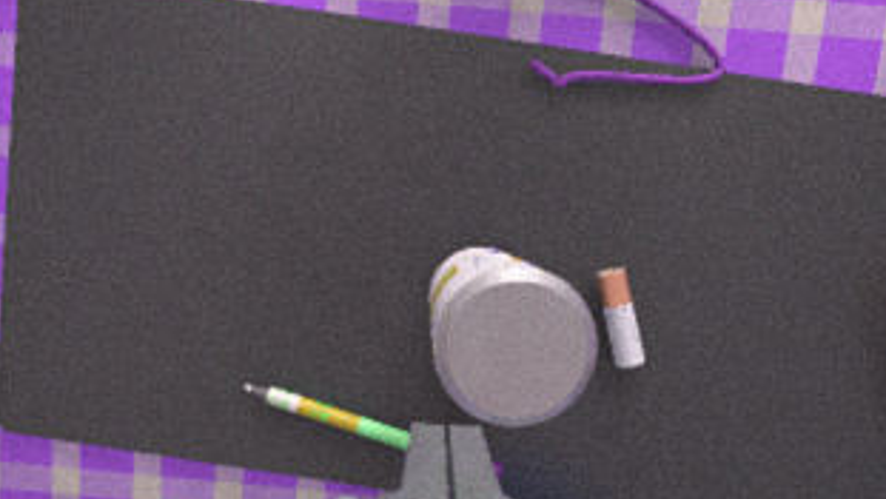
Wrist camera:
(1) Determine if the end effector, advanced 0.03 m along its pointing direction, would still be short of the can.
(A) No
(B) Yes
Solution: (B) Yes
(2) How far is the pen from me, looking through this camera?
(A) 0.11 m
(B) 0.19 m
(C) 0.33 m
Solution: (C) 0.33 m
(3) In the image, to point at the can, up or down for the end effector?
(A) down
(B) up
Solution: (B) up
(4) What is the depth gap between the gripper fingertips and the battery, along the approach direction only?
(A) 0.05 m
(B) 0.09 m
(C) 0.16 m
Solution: (C) 0.16 m
